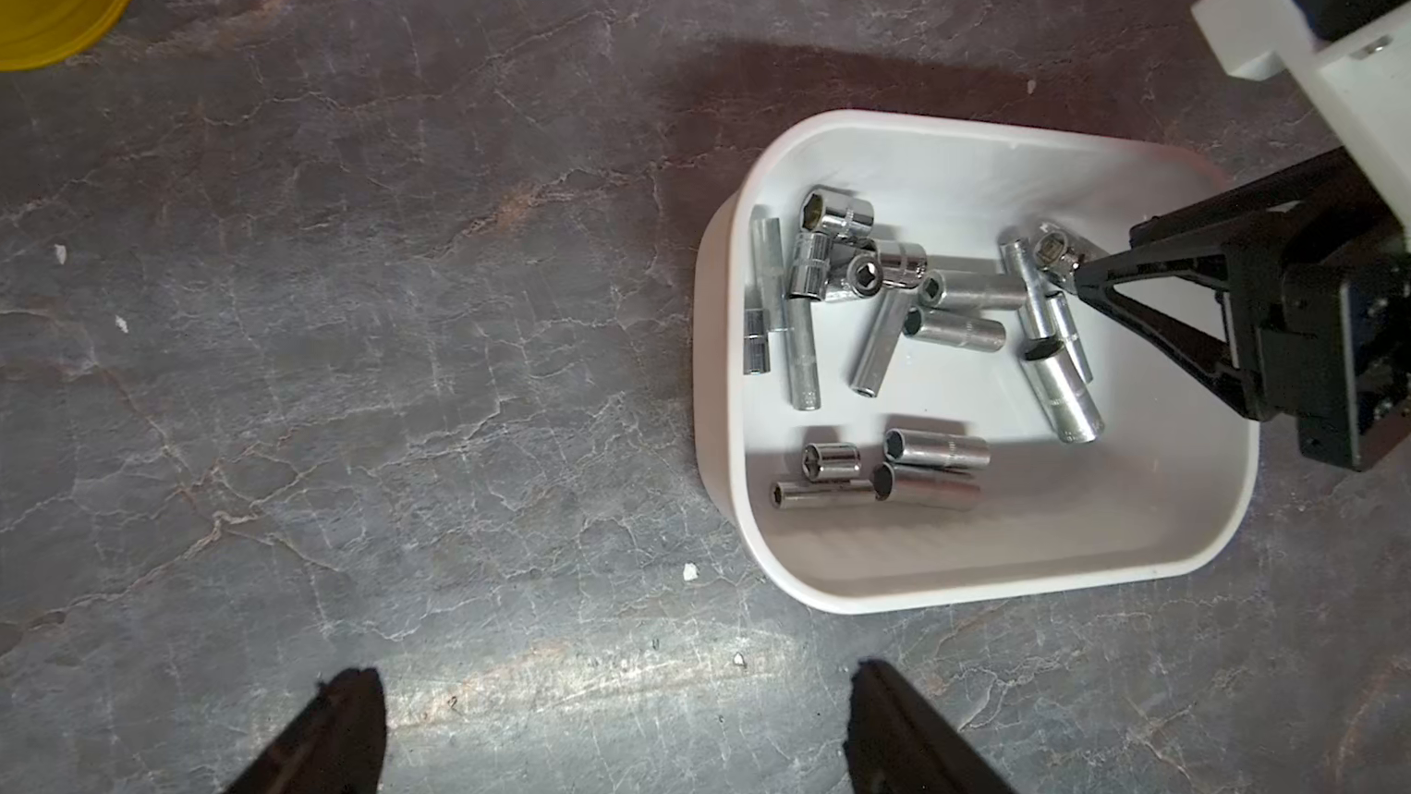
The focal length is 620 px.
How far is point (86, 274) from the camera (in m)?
0.22
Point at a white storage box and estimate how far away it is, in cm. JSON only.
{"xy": [1128, 506], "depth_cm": 29.7}
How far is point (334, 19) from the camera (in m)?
0.24
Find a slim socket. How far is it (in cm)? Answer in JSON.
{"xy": [1054, 379], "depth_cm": 30.3}
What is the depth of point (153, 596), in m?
0.22
